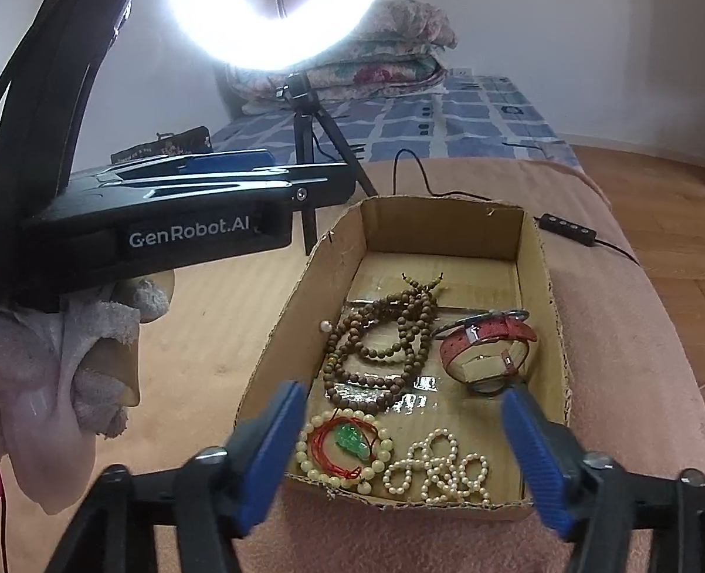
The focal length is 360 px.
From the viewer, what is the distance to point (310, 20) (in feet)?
0.927

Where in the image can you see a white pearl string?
[438,469]

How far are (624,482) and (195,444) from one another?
0.275m

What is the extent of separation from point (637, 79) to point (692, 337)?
1.298m

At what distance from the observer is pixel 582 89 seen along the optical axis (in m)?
1.189

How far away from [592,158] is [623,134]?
0.986 feet

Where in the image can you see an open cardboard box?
[555, 305]

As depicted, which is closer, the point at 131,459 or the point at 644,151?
the point at 131,459

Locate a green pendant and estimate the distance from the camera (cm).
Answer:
(347,446), 21.6 cm

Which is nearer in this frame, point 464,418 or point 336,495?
point 336,495

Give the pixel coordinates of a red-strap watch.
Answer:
(485, 352)

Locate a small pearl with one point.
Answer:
(325, 327)

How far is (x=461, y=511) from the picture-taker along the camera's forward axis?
0.454ft

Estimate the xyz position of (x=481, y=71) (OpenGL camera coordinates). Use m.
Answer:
(0.526, 0.937, -1.287)

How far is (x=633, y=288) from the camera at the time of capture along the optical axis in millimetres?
285

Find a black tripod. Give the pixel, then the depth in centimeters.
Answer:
[309, 129], 37.4 centimeters

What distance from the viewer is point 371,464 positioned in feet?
0.678

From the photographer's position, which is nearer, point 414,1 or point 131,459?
point 131,459

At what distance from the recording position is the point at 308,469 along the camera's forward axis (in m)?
0.207

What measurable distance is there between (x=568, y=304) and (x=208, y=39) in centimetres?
47.9

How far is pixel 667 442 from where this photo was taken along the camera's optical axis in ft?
0.543

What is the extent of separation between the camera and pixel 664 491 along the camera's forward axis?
0.050 m

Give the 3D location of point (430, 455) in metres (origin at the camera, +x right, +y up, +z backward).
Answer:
(0.046, -0.104, -0.200)
